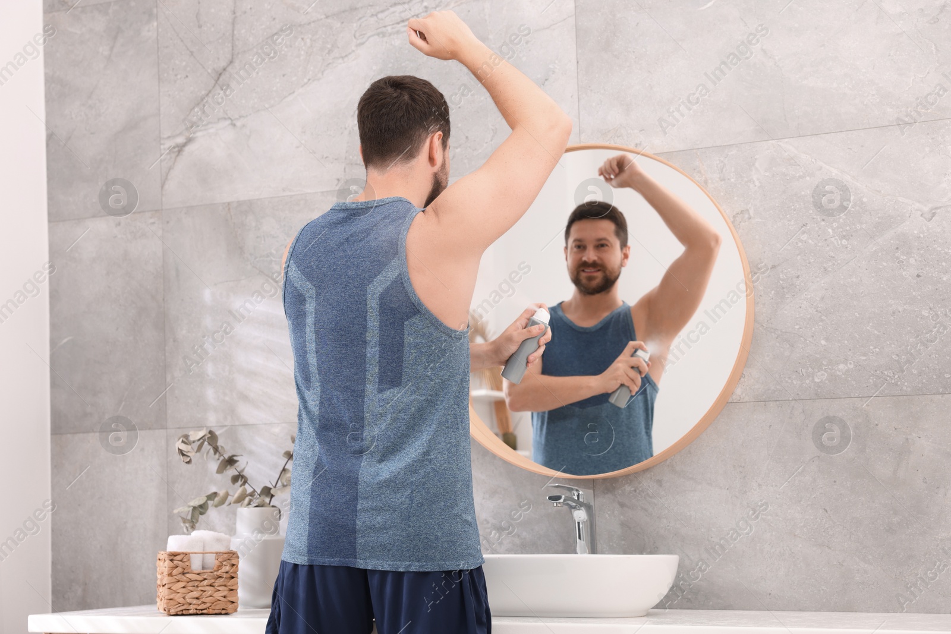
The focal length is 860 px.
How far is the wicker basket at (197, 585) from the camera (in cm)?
158.4
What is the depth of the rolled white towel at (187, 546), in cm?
160.4
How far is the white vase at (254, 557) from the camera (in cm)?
164.7
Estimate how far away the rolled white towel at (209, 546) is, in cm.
161.8
